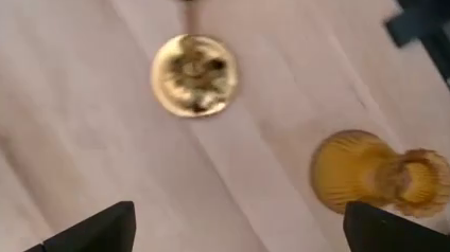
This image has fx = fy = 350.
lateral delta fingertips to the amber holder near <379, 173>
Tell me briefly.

Roughly 93mm right.

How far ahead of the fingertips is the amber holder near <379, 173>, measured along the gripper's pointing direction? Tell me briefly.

101mm forward.

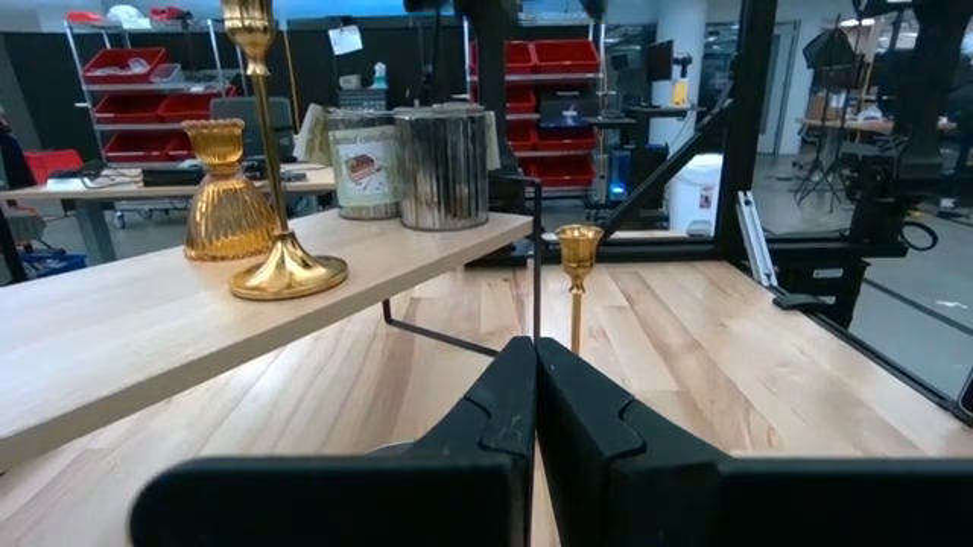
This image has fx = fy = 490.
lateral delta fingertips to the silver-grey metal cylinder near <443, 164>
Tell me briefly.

Roughly 48mm left.

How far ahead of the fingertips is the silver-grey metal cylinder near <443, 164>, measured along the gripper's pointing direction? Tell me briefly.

289mm forward.

